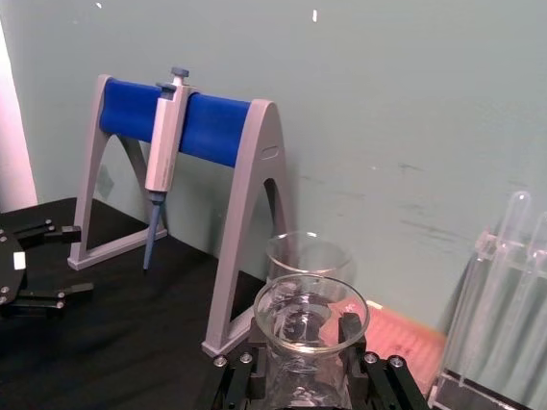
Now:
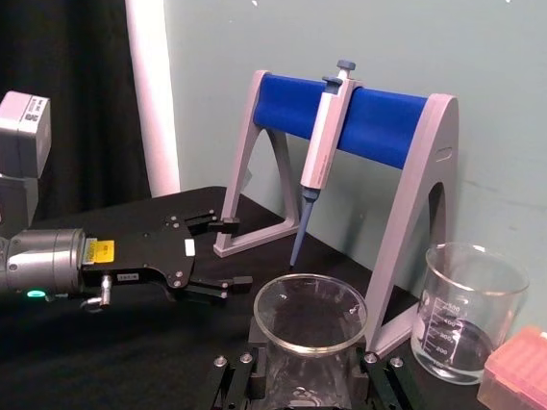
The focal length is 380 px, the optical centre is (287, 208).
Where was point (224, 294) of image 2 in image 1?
[60, 305]
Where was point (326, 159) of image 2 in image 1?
[168, 162]
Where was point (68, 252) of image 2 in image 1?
out of view
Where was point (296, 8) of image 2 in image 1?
[140, 13]
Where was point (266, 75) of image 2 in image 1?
[110, 80]
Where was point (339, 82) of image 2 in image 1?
[173, 88]
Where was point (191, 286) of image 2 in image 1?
[21, 300]
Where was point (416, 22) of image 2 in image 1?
[247, 34]
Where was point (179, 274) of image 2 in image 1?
[4, 290]
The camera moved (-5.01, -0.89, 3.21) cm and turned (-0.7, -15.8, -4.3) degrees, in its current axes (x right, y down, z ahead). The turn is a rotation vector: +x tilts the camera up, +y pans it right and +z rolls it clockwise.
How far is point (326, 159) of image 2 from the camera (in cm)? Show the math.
Same point in image 1: (168, 162)
Lens distortion: small
Corrected for the turn = (168, 162) rotated by (0.7, 15.8, 4.3) degrees = (280, 155)
Parallax in x = 280 − 326 = -46 px
Pixels from centre = 280 − 287 = -7 px
Depth = (focal length × move right − pixels from centre × move ahead) / parallax = (380 × (-5.01) − (-7) × 3.21) / (-46) = (-1903.8 − (-22.47)) / (-46) = -1881.33 / (-46) = 40.9 cm
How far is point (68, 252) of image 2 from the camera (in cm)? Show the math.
Same point in image 1: out of view, so can't triangulate
Estimated depth ≈ 31.3 cm
